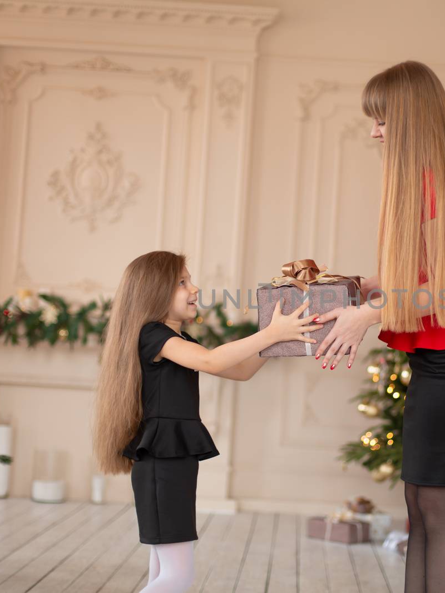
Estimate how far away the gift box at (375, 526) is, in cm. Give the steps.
Endpoints: (353, 517), (392, 517)
True span ≈ 21.0 cm
Span in pixels = 392 - 353 = 39 px
Focal length ≈ 790 px
Depth = focal length × true span / span in pixels = 790 × 21.0 / 39 = 425.4 cm
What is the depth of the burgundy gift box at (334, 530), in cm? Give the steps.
Endpoints: (306, 529), (369, 532)
True span ≈ 33.4 cm
Span in pixels = √((369 - 306)² + (532 - 529)²) = 63 px
Depth = focal length × true span / span in pixels = 790 × 33.4 / 63 = 418.8 cm
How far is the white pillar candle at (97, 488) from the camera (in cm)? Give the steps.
Endpoints: (98, 474), (97, 503)
True span ≈ 18.4 cm
Span in pixels = √((98 - 97)² + (503 - 474)²) = 29 px
Depth = focal length × true span / span in pixels = 790 × 18.4 / 29 = 501.2 cm
